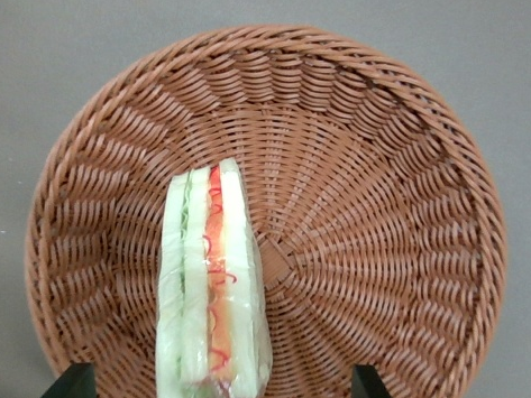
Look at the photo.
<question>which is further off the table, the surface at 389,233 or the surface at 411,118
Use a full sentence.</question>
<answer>The one that's higher is the surface at 411,118.</answer>
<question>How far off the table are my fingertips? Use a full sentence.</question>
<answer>The fingertips are 159 millimetres off the table.</answer>
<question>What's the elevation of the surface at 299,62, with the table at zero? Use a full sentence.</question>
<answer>Relative to the table, the height of the surface at 299,62 is 47 millimetres.</answer>
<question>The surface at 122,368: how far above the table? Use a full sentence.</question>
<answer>Relative to the table, the height of the surface at 122,368 is 27 millimetres.</answer>
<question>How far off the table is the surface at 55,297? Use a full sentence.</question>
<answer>Relative to the table, the height of the surface at 55,297 is 48 millimetres.</answer>
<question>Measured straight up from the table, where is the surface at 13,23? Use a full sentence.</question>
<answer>Relative to the table, the height of the surface at 13,23 is 0 millimetres.</answer>
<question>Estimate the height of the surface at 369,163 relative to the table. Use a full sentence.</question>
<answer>Relative to the table, the height of the surface at 369,163 is 16 millimetres.</answer>
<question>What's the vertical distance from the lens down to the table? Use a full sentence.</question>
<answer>The camera is 314 millimetres above the table.</answer>
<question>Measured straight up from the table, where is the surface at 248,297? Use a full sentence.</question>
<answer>The surface at 248,297 is 101 millimetres above the table.</answer>
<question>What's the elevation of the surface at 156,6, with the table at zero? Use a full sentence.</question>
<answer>Relative to the table, the height of the surface at 156,6 is 0 millimetres.</answer>
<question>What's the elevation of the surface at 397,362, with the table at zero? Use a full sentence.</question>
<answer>Relative to the table, the height of the surface at 397,362 is 25 millimetres.</answer>
